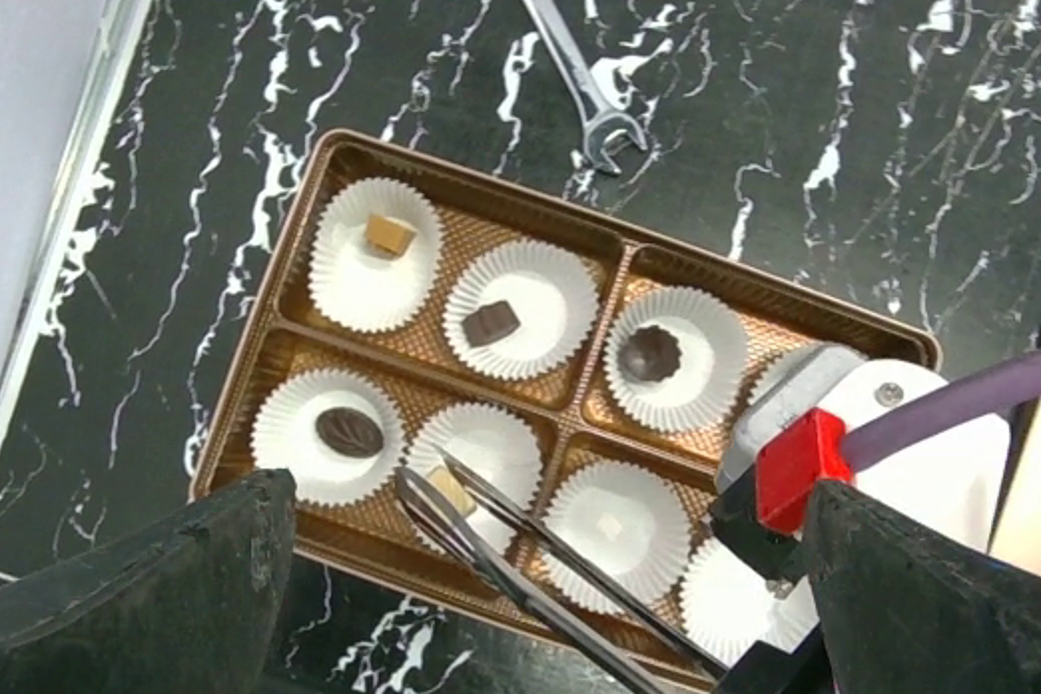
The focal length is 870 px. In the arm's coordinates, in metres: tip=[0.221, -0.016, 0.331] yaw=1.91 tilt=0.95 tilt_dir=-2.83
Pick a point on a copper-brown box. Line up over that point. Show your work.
Copper-brown box: at (359, 539)
Going straight down, the gripper lands at: (535, 471)
Offset right in the image ≈ -0.088 m
Offset up in the image ≈ -0.034 m
Image right, in the arm's axes = (cos(yaw), sin(yaw)) = (cos(1.91), sin(1.91)) = (-0.333, 0.943)
Image up, in the arm's axes = (-sin(yaw), cos(yaw)) = (-0.943, -0.333)
Move = offset right · image right + offset up · image up = -0.088 · (-0.333, 0.943) + (-0.034) · (-0.943, -0.333) = (0.061, -0.072) m
Goal = tip + move = (0.221, -0.016) + (0.061, -0.072) = (0.282, -0.088) m
Length of the move = √(0.061² + (-0.072)²) = 0.094 m
Lined up before the move (within 0.02 m)? 0.094 ≥ 0.02, so no
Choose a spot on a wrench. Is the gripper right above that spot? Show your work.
Wrench: at (595, 120)
Going straight down, the gripper lands at: (535, 471)
Offset right in the image ≈ 0.032 m
Offset up in the image ≈ 0.190 m
Image right, in the arm's axes = (cos(yaw), sin(yaw)) = (cos(1.91), sin(1.91)) = (-0.333, 0.943)
Image up, in the arm's axes = (-sin(yaw), cos(yaw)) = (-0.943, -0.333)
Move = offset right · image right + offset up · image up = 0.032 · (-0.333, 0.943) + 0.190 · (-0.943, -0.333) = (-0.190, -0.033) m
Goal = tip + move = (0.221, -0.016) + (-0.190, -0.033) = (0.031, -0.049) m
Length of the move = √((-0.190)² + (-0.033)²) = 0.193 m
Lined up (within 0.02 m)? 0.193 ≥ 0.02, so no
